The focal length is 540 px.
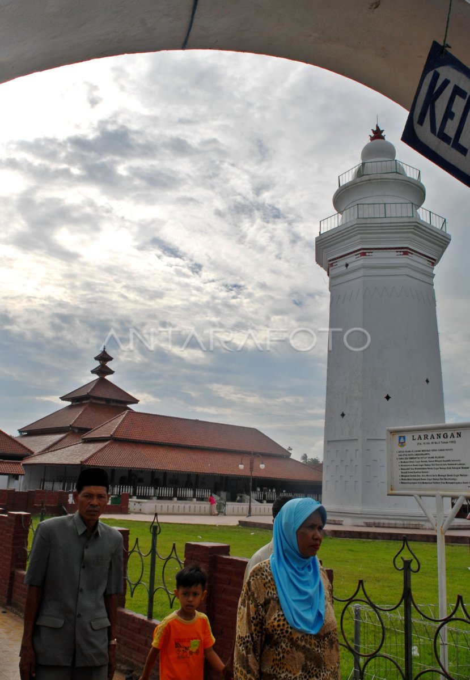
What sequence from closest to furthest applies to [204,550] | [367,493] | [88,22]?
[88,22], [204,550], [367,493]

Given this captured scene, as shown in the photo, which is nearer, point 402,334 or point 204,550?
point 204,550

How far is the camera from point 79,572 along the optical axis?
3146mm

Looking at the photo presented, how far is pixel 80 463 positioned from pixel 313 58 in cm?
2444

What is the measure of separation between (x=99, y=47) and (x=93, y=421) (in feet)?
109

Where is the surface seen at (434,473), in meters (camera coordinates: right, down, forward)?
(2.07, 1.38, 5.57)

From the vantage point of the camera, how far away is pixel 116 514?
77.8ft

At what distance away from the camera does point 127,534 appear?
6.39 m

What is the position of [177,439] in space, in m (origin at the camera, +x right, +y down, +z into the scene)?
(-3.50, 6.08, 32.88)

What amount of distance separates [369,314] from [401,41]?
706 inches

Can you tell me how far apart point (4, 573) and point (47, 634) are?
572 centimetres

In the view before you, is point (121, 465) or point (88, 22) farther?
point (121, 465)

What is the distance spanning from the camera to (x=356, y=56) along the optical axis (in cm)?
362

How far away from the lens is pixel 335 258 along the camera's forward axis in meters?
22.3

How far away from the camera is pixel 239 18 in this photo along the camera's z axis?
128 inches

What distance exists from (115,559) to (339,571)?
25.3 feet

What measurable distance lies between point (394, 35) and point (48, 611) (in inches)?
156

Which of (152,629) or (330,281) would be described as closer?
(152,629)

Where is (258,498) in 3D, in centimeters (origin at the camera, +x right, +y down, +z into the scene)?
(143, 972, 3297)

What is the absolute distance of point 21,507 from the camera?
20.3m

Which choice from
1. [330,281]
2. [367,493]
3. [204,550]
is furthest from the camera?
[330,281]

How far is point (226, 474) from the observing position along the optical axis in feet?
103

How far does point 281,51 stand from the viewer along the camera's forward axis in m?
3.63
